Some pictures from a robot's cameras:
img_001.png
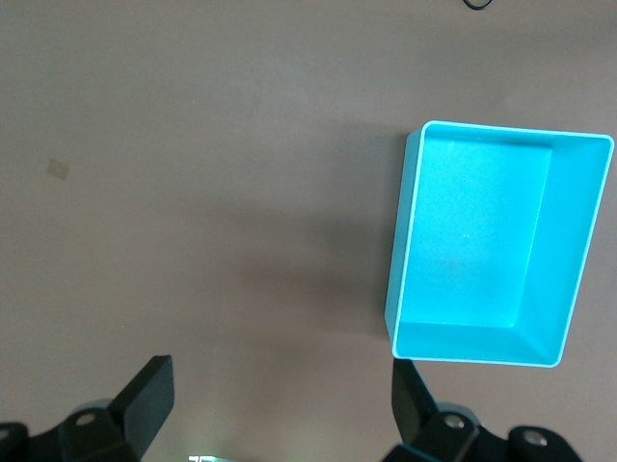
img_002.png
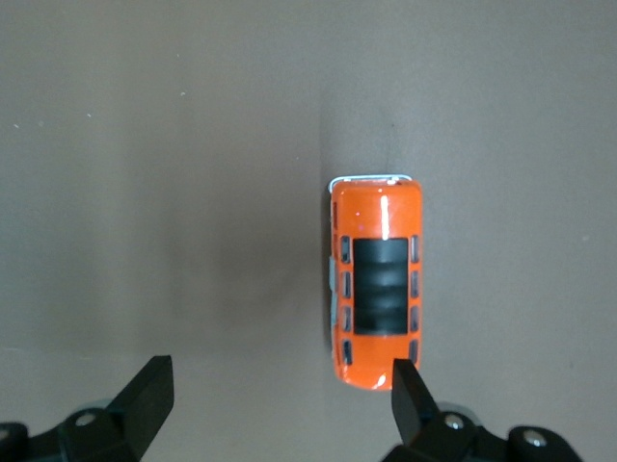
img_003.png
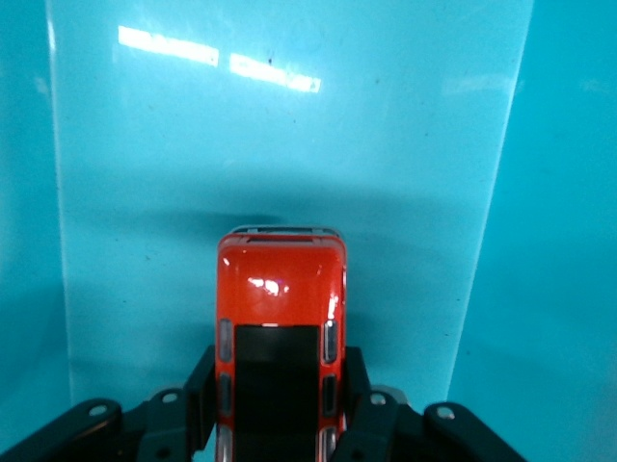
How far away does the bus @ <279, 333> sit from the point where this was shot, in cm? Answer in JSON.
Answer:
{"answer_cm": 12.8}
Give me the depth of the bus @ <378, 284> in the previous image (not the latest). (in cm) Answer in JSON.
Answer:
{"answer_cm": 19.2}
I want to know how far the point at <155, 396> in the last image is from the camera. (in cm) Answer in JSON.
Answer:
{"answer_cm": 11.7}
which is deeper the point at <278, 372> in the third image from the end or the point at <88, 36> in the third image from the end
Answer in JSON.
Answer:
{"answer": "point at <278, 372> in the third image from the end"}
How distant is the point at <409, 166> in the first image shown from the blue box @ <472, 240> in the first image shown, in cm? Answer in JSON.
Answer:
{"answer_cm": 16.7}
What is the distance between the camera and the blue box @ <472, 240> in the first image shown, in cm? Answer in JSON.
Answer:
{"answer_cm": 57.5}
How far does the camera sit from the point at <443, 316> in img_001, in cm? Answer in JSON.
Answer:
{"answer_cm": 59.9}
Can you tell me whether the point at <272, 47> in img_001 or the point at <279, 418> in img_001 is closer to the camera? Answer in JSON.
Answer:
{"answer": "point at <272, 47> in img_001"}
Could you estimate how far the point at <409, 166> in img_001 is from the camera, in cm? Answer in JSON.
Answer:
{"answer_cm": 51.2}
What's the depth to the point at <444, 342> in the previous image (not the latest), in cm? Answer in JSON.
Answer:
{"answer_cm": 24.3}
